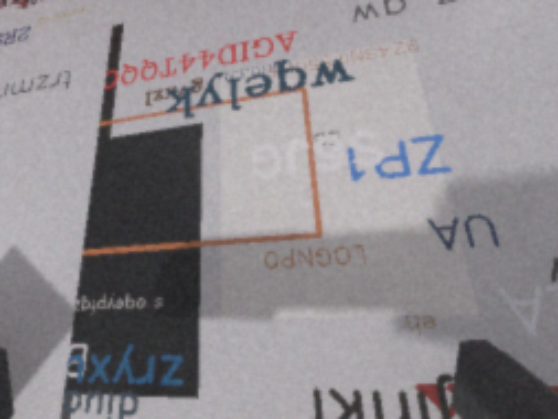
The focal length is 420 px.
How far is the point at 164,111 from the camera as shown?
0.529ft

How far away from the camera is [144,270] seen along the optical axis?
138 mm

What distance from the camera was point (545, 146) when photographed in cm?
13.9

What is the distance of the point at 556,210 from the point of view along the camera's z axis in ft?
0.43

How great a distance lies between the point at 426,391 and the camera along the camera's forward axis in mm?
118

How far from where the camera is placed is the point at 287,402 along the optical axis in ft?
0.39

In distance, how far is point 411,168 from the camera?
14.1 centimetres

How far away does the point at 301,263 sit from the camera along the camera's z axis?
13.3cm
